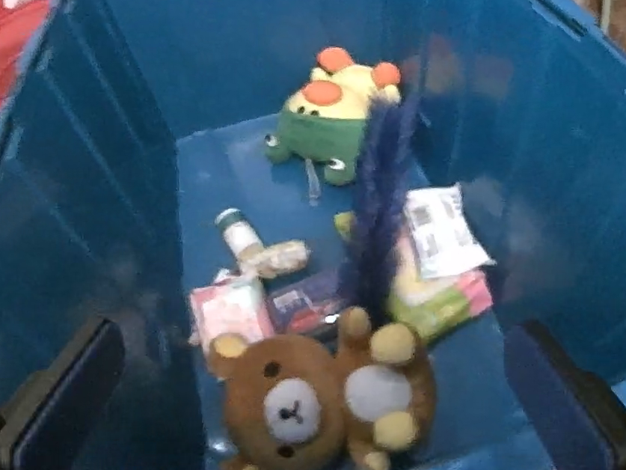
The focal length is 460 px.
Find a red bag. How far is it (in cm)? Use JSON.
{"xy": [3, 42], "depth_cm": 53.4}
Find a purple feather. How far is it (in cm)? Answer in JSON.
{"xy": [380, 200], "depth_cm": 46.4}
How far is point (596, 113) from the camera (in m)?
0.250
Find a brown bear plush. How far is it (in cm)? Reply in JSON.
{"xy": [315, 406], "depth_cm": 30.9}
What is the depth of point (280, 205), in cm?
56.1
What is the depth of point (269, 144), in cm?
58.3
